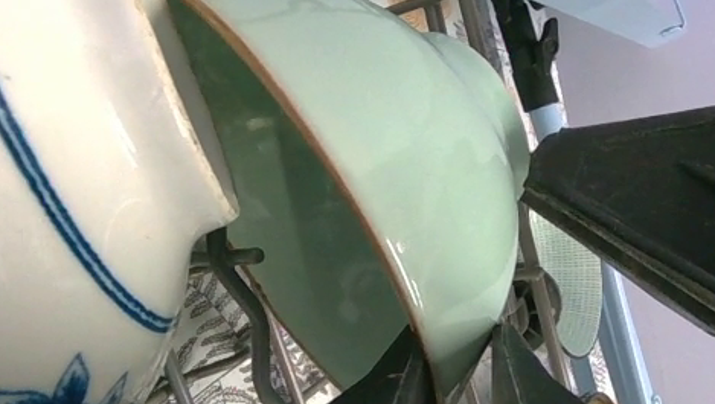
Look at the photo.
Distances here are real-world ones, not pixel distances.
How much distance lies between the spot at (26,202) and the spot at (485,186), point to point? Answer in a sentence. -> The distance is about 0.084 m.
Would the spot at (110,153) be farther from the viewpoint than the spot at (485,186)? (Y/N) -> N.
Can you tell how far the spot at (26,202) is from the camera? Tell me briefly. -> Approximately 0.075 m.
